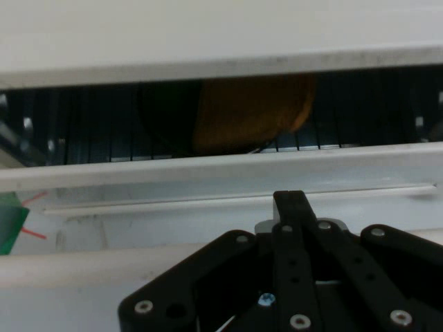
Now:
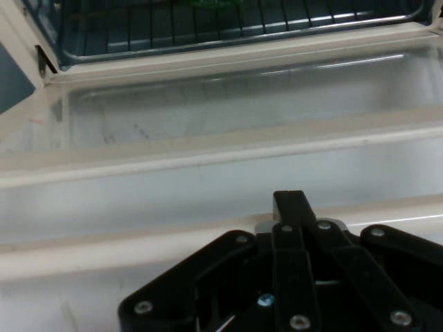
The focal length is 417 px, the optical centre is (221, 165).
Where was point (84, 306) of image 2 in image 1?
out of view
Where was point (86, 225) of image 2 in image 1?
out of view
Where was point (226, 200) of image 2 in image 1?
out of view
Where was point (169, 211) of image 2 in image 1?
out of view
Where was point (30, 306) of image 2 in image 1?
out of view
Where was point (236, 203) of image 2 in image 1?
out of view
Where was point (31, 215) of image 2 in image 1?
out of view
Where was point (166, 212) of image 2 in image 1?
out of view
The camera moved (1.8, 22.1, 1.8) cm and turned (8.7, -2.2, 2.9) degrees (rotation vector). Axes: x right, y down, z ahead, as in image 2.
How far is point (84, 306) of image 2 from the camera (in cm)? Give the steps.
Match in image 1: out of view, so can't triangulate
Depth by eye ≈ 37.5 cm
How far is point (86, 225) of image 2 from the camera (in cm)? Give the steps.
Match in image 1: out of view, so can't triangulate
Depth by eye ≈ 41.6 cm
